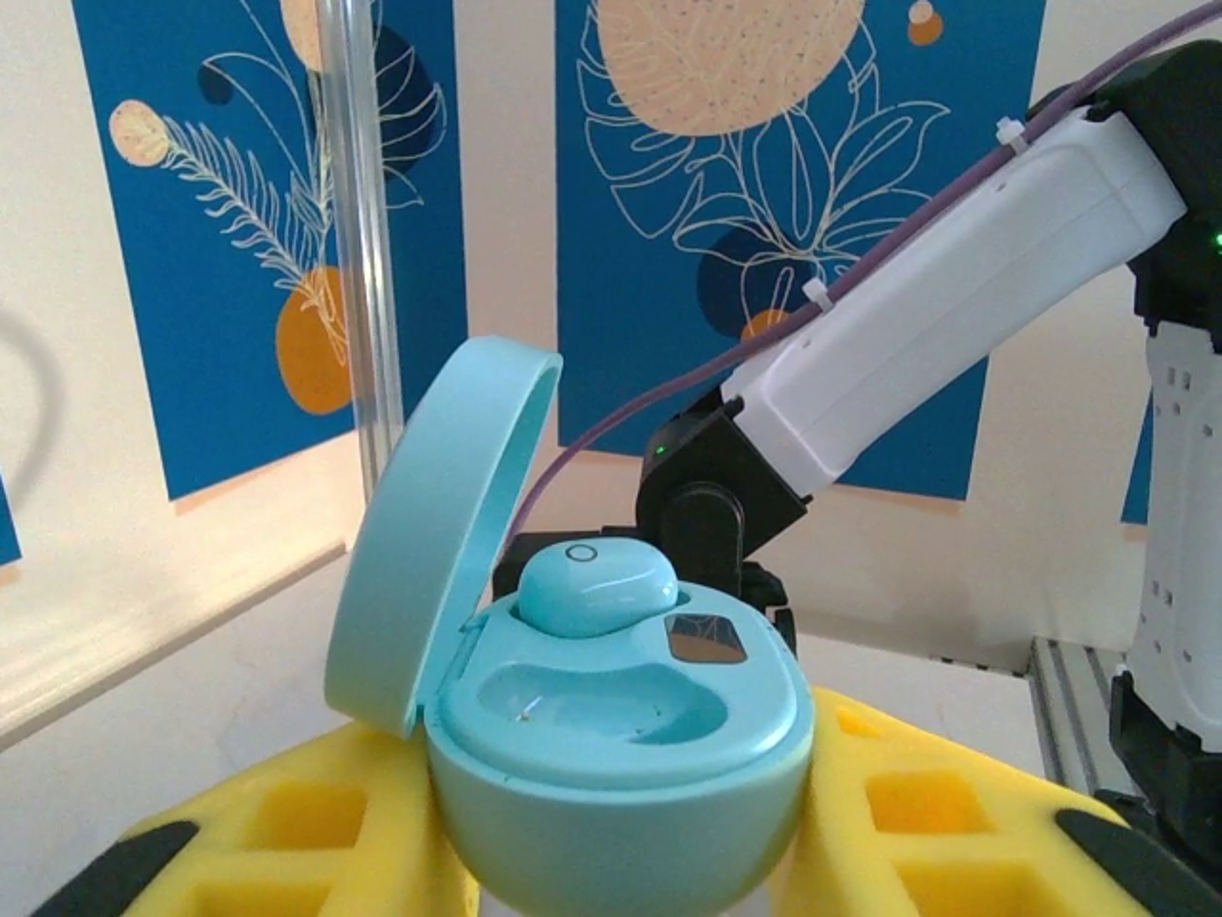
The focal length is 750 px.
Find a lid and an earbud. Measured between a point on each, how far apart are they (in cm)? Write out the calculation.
Lid: at (447, 495), depth ≈ 7.4 cm
Earbud: at (592, 587), depth ≈ 9.1 cm
Gap in the image plane ≈ 1.8 cm
Depth gap = 9.1 - 7.4 = 1.7 cm
Total distance = √(gap in the image plane² + depth gap²) = √(1.8² + 1.7²) = 2.5 cm
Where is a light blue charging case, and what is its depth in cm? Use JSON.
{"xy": [621, 768], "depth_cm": 6.7}
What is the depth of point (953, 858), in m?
0.061
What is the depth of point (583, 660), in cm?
8.5
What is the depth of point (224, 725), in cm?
57.5
